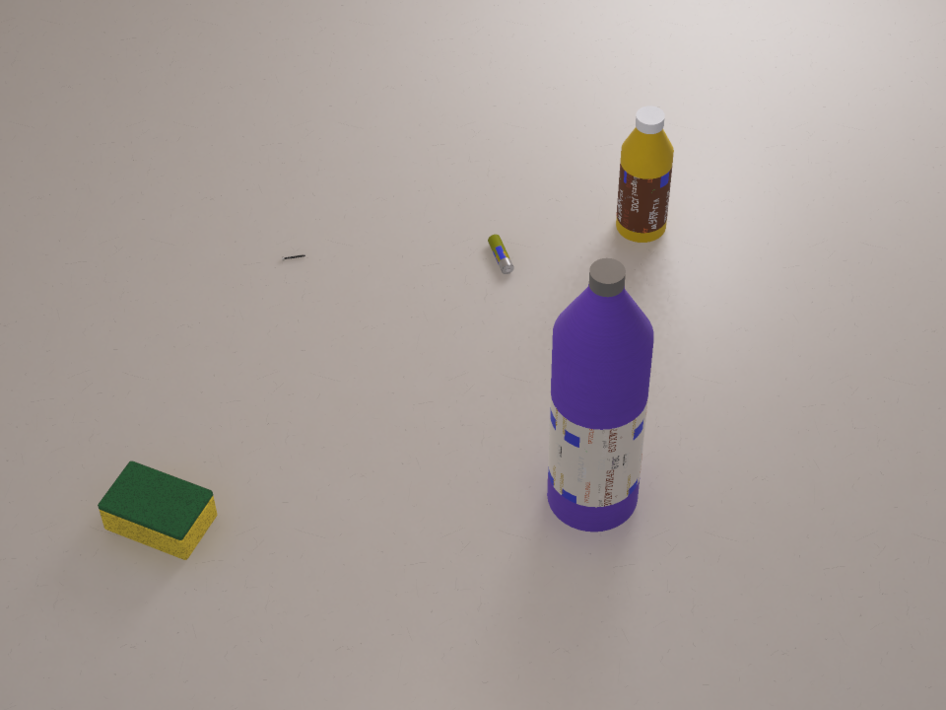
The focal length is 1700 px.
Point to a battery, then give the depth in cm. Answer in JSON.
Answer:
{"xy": [501, 253], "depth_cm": 184.6}

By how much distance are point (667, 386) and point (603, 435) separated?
248mm

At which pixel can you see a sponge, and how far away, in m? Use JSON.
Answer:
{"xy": [158, 510], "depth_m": 1.593}

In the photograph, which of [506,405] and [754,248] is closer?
[506,405]

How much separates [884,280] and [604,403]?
0.502 m

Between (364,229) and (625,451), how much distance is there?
49.8 cm

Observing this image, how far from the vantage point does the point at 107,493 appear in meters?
1.606

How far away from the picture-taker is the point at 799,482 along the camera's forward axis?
5.425 feet

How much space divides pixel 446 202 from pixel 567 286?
187mm

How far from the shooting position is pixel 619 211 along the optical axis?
6.116ft

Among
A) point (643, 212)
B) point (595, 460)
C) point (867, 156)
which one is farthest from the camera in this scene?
point (867, 156)

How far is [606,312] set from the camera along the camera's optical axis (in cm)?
142.4

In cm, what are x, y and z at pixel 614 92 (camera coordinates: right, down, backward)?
(17.0, -31.7, -204.5)

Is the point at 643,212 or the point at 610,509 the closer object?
the point at 610,509

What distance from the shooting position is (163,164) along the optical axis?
1.969 m

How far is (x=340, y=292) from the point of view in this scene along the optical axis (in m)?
1.830

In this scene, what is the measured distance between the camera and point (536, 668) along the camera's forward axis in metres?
1.520

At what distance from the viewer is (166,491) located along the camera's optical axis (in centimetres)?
160.7

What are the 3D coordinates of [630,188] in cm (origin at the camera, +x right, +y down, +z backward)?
(16.9, -17.8, -182.2)
